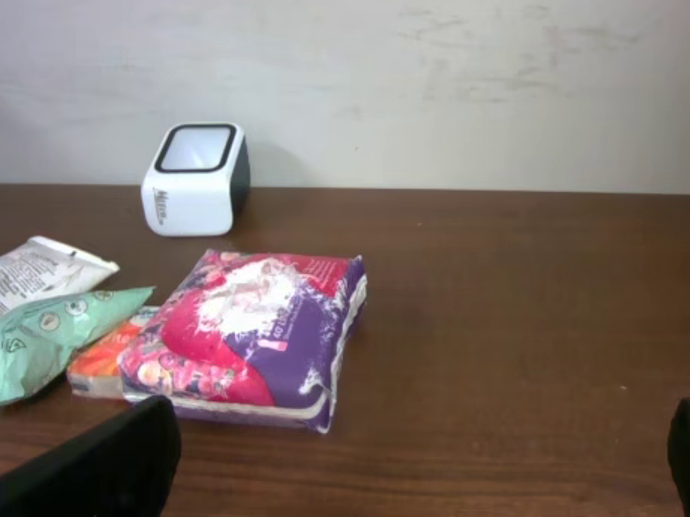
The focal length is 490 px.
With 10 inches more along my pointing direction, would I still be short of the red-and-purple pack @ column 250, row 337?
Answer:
no
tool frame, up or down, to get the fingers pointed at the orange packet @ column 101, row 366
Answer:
down
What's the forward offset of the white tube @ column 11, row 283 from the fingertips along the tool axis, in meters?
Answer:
0.230 meters
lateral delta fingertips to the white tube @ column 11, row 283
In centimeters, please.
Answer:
left by 29.5 centimeters
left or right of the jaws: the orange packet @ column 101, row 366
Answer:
left
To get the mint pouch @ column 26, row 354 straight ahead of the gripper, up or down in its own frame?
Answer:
down
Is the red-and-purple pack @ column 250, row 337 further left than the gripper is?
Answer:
yes
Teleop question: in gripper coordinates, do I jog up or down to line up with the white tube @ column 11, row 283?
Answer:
down
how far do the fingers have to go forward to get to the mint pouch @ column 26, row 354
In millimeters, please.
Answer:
162 millimeters
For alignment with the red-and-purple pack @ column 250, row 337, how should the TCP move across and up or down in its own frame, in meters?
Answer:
left by 0.098 meters / down by 0.094 meters
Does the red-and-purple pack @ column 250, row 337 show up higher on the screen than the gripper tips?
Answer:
yes
